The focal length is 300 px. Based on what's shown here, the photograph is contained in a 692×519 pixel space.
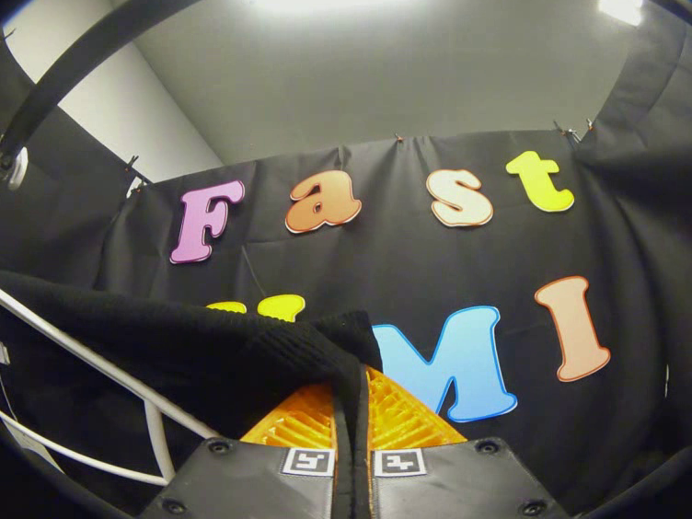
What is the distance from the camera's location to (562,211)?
2.224ft

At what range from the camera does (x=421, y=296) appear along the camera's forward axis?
65.5 cm

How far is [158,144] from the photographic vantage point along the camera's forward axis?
5.358 feet

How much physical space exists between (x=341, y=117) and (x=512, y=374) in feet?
6.940

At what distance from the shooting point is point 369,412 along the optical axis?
96mm

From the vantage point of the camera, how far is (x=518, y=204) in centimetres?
71.9

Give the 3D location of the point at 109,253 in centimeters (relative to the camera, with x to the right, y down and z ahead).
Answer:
(-86.3, -0.4, 82.3)

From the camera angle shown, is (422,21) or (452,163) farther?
(422,21)

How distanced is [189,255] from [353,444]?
89.4 cm

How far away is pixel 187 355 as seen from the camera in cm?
12.9

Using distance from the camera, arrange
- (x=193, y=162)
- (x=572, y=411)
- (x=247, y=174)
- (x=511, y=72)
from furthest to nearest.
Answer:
1. (x=193, y=162)
2. (x=511, y=72)
3. (x=247, y=174)
4. (x=572, y=411)

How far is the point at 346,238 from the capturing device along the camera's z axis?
30.39 inches

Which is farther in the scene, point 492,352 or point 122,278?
point 122,278

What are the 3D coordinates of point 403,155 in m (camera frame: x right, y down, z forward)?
(0.187, -0.382, 0.895)

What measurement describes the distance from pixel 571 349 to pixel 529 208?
0.452 meters

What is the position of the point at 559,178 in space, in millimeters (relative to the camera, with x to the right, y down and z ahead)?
(691, -282, 735)

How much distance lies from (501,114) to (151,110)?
2659 mm

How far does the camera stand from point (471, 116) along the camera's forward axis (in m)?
1.883

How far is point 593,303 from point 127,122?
2480mm

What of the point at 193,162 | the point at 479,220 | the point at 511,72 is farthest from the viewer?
the point at 193,162

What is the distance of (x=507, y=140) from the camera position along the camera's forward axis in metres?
0.860

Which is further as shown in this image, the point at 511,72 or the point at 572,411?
the point at 511,72

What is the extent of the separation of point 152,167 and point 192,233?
1246 mm
